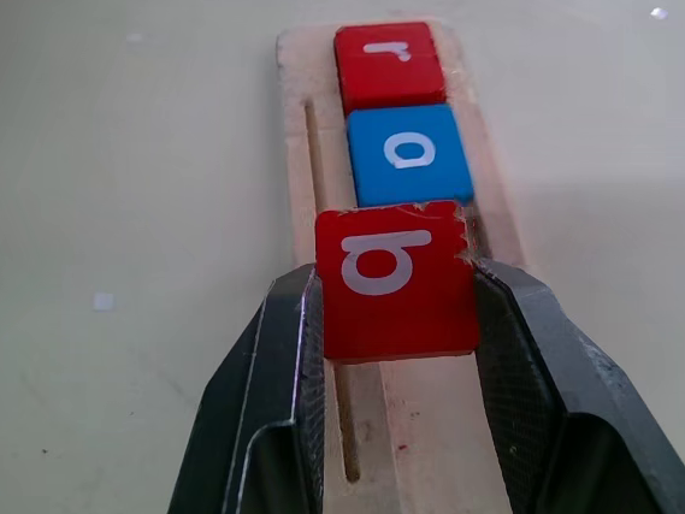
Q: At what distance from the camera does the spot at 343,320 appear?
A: about 9.4 centimetres
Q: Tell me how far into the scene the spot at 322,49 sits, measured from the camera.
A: about 16.0 centimetres
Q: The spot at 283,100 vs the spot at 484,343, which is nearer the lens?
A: the spot at 484,343
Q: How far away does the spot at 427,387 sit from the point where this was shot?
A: about 11.4 centimetres
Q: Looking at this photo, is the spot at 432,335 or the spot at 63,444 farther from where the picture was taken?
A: the spot at 63,444
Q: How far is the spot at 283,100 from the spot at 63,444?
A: about 11.2 centimetres
